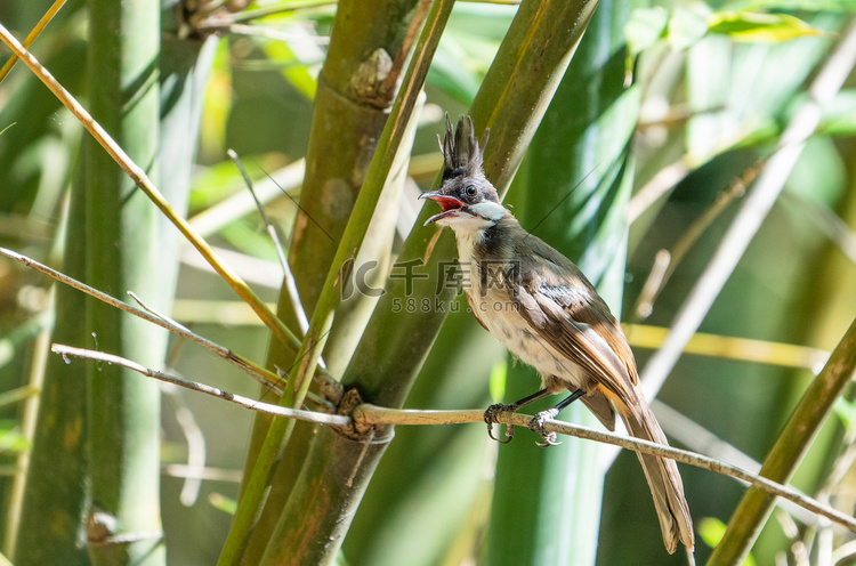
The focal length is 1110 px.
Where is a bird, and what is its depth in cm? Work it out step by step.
Location: (547, 320)
Edge pixels: (441, 142), (691, 549)
Apparent span = sqrt((691 - 441)^2 + (549 - 142)^2) = 478 px
Physical span: about 20.9 cm
Depth = focal length * physical span / apparent span = 1110 * 20.9 / 478 = 48.5 cm
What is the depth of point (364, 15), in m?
0.442
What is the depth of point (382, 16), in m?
0.442
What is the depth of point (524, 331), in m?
0.491
